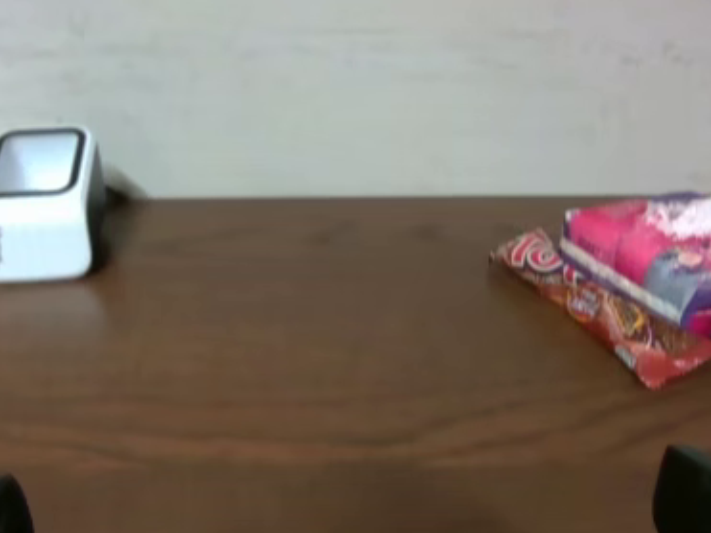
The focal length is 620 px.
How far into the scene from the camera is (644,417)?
35.6 centimetres

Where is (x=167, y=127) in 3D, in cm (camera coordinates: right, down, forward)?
(-17.6, -13.0, 57.7)

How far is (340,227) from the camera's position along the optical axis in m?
0.563

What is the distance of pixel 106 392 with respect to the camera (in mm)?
361

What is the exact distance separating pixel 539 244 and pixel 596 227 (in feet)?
0.141

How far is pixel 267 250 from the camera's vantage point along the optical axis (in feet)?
1.716

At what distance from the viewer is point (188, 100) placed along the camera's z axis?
1.856ft

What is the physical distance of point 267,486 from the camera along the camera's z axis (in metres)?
0.304

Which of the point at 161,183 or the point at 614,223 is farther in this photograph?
the point at 161,183

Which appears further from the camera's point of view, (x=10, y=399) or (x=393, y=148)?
(x=393, y=148)

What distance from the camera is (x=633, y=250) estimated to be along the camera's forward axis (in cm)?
42.6

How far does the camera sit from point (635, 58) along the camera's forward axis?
22.40 inches

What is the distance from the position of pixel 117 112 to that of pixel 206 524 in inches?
16.36

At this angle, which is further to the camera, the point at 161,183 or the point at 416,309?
the point at 161,183

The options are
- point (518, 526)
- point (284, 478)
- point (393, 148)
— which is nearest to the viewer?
point (518, 526)

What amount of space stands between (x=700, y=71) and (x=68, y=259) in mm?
566

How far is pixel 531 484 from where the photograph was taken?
31.0 centimetres

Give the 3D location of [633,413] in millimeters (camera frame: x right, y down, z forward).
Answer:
(157, 83, 357)

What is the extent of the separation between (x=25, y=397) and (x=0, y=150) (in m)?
0.230

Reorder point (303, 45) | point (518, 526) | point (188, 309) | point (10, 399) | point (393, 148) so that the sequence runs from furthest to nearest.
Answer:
point (393, 148) → point (303, 45) → point (188, 309) → point (10, 399) → point (518, 526)

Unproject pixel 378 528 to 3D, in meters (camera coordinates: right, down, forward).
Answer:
(0.010, 0.121, 0.285)

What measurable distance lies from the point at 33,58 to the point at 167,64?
118 mm

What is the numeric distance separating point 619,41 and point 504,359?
1.088 ft
